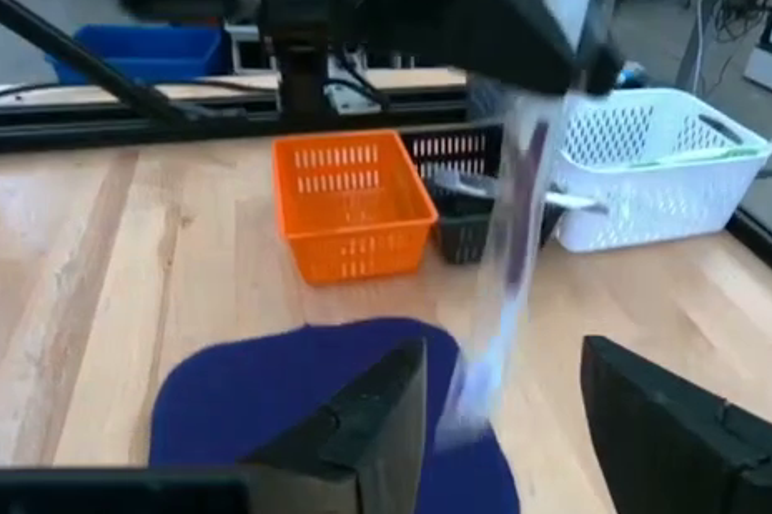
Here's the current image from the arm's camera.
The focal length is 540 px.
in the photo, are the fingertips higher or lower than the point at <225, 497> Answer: Higher
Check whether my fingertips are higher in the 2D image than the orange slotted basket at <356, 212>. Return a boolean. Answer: False
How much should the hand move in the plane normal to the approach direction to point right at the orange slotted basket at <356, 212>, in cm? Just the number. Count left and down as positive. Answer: [+9.6, +7.1]
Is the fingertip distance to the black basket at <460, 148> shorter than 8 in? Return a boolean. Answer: False
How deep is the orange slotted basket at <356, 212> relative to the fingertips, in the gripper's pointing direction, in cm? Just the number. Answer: 38.0
